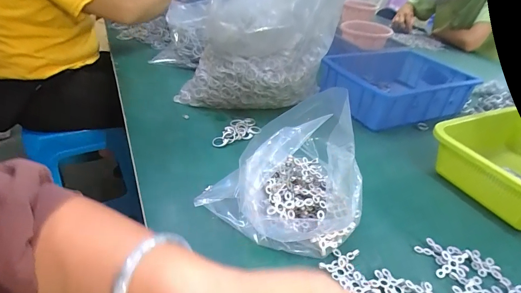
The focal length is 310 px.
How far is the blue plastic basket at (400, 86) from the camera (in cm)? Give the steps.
Opposite edges: (320, 89), (480, 81)
Real span ~ 36.1 cm
Span in pixels = sqrt((480 - 320)**2 + (89 - 81)**2) = 160 px
Distance from the camera = focal length * real span / span in pixels = 310 * 36.1 / 160 = 69.9 cm
